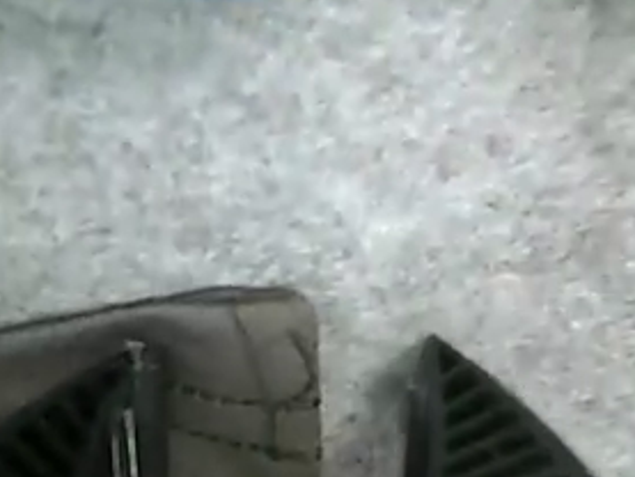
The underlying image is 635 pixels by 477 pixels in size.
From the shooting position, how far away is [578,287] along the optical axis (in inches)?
4.92

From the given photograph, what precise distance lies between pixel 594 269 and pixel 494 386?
21mm

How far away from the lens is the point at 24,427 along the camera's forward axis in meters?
0.105

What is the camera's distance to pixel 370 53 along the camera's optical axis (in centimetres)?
10.9

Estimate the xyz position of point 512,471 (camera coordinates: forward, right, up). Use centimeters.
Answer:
(10.1, 1.8, -2.2)

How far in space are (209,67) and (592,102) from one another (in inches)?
1.64

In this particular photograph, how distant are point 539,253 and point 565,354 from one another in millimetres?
14

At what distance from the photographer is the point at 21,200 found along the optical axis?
10.9 cm

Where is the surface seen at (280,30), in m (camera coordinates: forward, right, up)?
(0.107, -0.004, 0.021)

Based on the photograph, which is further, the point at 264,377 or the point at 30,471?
the point at 264,377

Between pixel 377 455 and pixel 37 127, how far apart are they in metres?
0.058

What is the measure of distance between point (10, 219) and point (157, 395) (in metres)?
0.026

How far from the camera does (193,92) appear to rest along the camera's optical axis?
0.353 ft

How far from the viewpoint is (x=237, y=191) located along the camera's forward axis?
0.113 m

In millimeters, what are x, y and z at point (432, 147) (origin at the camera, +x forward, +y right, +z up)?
(115, 12, 10)

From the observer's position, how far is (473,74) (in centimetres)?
11.2

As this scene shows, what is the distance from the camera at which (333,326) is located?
0.400ft

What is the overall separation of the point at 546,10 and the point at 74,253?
5.6 centimetres

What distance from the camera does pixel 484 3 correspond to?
0.109m

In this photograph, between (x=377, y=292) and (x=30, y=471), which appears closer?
(x=30, y=471)
